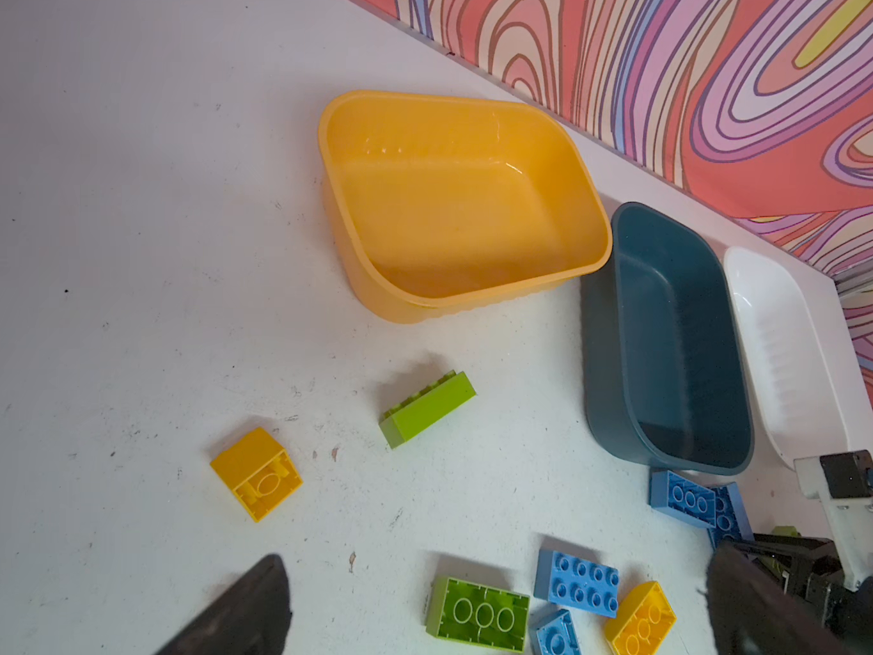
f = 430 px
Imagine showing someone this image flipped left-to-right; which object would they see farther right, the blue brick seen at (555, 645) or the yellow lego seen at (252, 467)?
the yellow lego
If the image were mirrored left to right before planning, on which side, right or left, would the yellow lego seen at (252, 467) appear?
right
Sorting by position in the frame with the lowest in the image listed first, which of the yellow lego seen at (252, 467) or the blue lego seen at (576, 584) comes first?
the blue lego
